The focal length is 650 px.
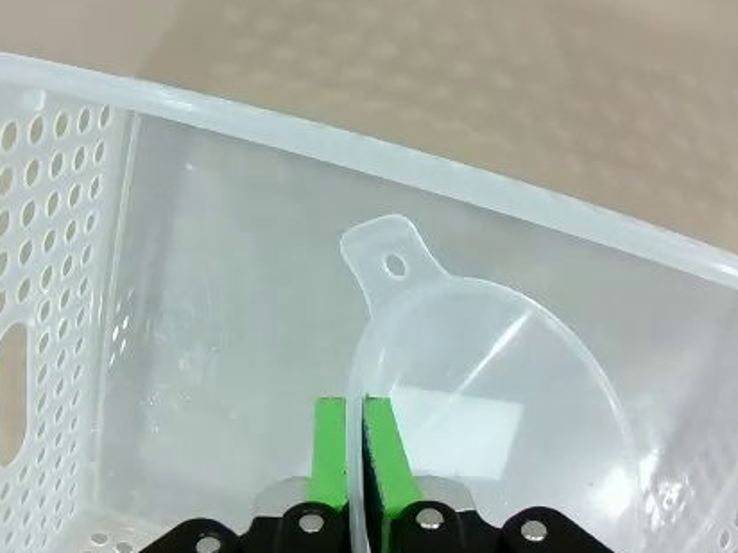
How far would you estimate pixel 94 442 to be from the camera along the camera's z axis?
0.250 meters

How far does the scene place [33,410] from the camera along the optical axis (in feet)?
0.650

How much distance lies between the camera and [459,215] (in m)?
0.205

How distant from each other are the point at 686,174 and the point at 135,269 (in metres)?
0.192

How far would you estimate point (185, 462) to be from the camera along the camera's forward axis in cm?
24.8

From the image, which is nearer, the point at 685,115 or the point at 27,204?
the point at 27,204

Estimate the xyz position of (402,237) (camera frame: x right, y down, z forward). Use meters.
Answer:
(0.011, -0.013, 0.209)

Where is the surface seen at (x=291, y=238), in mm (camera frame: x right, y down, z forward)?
(-26, -12, 213)

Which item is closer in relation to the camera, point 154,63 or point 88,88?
point 88,88

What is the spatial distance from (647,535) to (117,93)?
0.254 metres

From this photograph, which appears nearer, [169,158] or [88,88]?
[88,88]

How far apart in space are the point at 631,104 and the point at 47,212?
18.2cm

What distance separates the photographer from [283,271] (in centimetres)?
21.7

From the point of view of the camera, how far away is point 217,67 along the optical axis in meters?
0.196

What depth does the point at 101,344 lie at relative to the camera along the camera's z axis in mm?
234

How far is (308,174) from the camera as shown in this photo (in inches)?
8.08

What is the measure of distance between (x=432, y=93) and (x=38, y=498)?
0.666ft
